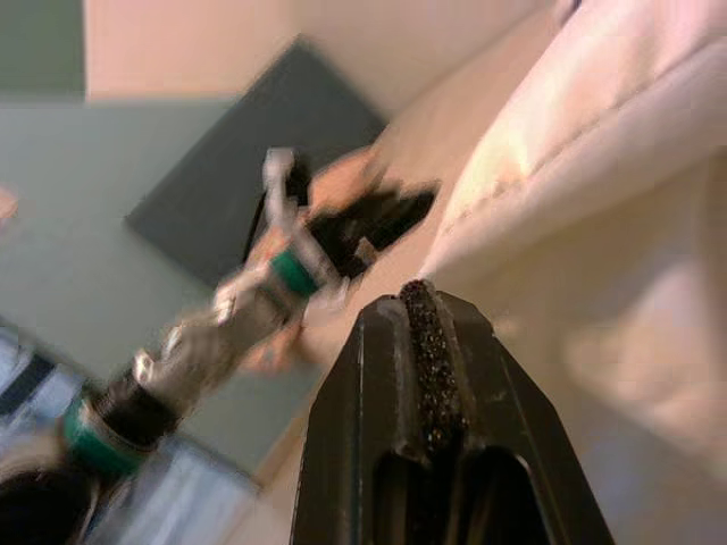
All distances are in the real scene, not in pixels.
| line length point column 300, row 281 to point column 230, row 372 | 8.5 centimetres |
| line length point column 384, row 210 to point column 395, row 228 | 1.7 centimetres |
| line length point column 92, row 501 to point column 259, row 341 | 14.7 centimetres |
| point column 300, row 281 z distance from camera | 35.3 centimetres |
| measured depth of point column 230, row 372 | 34.2 centimetres |
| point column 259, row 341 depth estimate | 35.0 centimetres |
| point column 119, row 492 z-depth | 32.9 centimetres |
